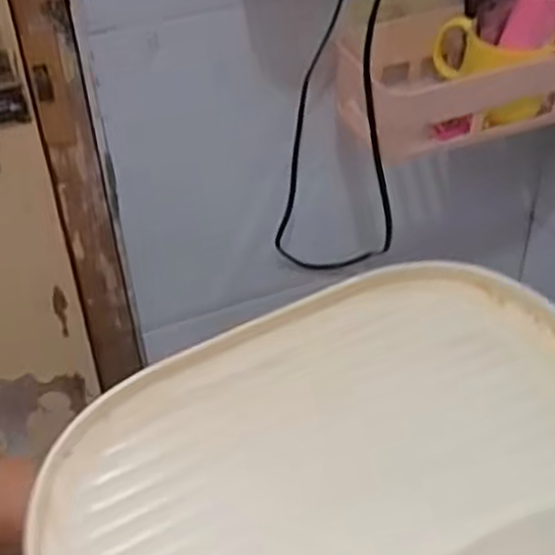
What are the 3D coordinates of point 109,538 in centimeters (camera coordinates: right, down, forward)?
(-5.4, 8.3, 24.5)

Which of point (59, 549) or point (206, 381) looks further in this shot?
point (206, 381)

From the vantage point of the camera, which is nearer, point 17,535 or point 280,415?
point 280,415

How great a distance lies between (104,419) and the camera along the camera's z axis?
271 millimetres

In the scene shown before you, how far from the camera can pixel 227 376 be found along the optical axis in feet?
0.925

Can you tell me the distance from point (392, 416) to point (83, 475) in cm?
10.8

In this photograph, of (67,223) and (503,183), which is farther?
(503,183)

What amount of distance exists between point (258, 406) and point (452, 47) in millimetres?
456

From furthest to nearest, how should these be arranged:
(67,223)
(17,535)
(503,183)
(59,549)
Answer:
(503,183) > (67,223) > (17,535) > (59,549)

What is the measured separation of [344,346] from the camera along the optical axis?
292 millimetres

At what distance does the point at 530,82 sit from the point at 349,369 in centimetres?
38.1

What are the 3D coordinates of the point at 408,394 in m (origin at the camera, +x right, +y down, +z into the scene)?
(0.047, 0.042, 0.280)

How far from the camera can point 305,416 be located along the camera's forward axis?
27.3 centimetres

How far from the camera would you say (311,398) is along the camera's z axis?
278 millimetres

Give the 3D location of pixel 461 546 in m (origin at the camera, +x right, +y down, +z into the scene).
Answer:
(0.058, 0.085, 0.250)

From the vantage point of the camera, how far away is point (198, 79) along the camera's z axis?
1.955ft

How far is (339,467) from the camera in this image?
0.863ft

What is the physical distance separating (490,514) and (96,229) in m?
0.457

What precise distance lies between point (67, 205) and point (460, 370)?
417mm

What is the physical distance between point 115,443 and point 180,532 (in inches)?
1.54

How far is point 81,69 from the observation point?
55.7 centimetres

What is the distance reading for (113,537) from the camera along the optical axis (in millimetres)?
245

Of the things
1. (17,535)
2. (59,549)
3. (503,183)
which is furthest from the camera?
(503,183)
